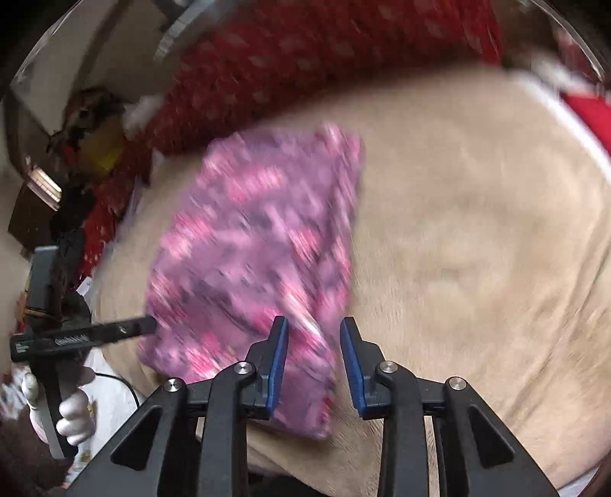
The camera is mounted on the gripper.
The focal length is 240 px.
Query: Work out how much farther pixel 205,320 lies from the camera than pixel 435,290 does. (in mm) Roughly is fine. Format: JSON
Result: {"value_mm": 33}
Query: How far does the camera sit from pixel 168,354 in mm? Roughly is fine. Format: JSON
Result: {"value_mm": 170}
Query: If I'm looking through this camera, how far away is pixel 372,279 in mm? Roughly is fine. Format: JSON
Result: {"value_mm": 154}
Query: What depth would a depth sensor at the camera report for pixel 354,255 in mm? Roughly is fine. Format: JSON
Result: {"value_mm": 169}
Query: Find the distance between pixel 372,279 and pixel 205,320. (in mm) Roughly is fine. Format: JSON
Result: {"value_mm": 126}
